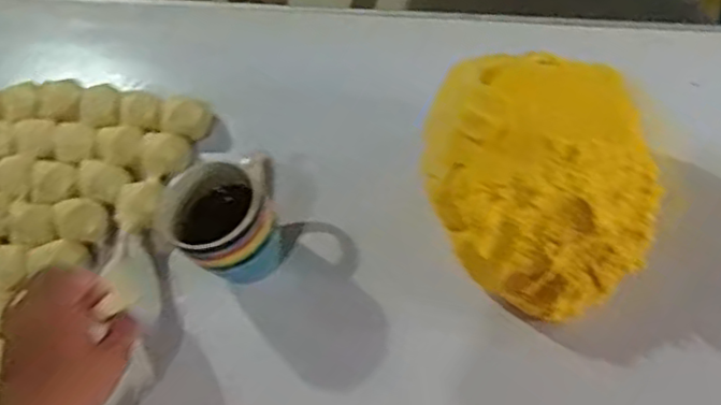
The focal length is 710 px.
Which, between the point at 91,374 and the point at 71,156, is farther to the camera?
the point at 71,156

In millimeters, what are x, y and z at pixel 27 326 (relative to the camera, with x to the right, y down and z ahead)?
(-251, 94, 618)

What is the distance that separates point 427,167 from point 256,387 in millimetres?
245

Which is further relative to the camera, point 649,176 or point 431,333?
point 431,333

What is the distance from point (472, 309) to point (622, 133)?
20.8 cm

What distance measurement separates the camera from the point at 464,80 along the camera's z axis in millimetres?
601

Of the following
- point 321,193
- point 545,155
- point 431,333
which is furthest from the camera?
point 321,193

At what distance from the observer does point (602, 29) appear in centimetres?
81.4

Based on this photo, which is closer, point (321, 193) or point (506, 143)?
point (506, 143)

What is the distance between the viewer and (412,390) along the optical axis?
63.0 cm

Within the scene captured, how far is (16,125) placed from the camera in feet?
2.74

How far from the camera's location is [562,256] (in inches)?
22.93

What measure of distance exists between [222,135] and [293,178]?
0.10 m

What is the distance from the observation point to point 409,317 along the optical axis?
65.3cm

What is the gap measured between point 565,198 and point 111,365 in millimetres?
386

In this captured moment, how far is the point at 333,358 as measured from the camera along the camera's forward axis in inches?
25.88

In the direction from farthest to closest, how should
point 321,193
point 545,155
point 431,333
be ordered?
point 321,193
point 431,333
point 545,155

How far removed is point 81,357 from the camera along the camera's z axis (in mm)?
589

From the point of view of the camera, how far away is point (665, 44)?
0.77 m

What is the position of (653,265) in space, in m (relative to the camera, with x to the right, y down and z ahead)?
(0.265, 0.058, 0.603)

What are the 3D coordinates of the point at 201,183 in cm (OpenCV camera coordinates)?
(-13.5, -1.8, 66.9)

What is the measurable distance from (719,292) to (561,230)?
16.0 cm

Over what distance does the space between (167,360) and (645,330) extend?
1.411 ft
